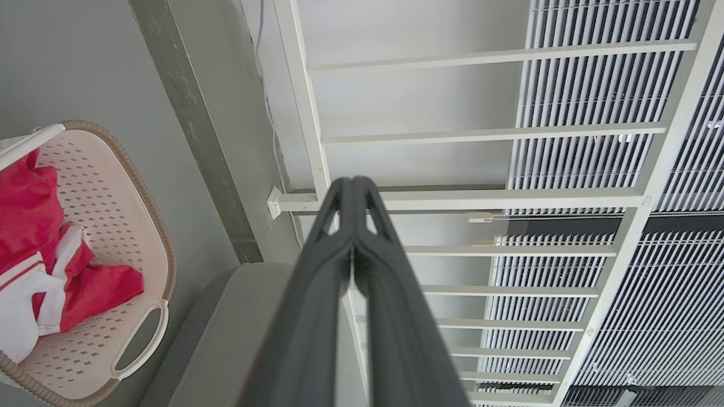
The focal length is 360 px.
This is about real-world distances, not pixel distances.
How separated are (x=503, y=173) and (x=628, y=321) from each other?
69.2 cm

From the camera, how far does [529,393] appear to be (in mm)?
1520

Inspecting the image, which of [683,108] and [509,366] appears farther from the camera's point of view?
[509,366]

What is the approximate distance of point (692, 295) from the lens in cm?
118.7

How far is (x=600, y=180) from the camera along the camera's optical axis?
3.088 feet

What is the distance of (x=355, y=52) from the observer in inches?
38.13

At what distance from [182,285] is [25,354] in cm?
35.8

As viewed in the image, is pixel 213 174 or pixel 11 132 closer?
pixel 11 132

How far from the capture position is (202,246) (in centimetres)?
80.7

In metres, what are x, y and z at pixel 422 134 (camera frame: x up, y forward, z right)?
(0.166, 0.862, 0.144)

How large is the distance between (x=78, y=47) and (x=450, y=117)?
0.900 metres

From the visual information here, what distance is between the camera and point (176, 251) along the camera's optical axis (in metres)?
0.719

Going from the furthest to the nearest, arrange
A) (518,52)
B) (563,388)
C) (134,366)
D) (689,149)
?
(563,388), (689,149), (518,52), (134,366)

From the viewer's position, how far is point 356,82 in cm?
101.5

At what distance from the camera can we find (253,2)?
849mm

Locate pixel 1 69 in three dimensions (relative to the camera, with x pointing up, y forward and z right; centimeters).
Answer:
(15.8, 37.3, -43.2)

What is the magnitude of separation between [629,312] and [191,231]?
139.0 cm

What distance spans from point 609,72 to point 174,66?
883 millimetres

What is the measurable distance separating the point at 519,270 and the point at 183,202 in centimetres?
101.3

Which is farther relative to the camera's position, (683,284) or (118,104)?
(683,284)

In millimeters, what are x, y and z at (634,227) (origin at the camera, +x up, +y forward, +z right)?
(-61, 969, 706)

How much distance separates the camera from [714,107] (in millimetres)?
848

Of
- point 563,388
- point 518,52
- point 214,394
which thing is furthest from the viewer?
point 563,388
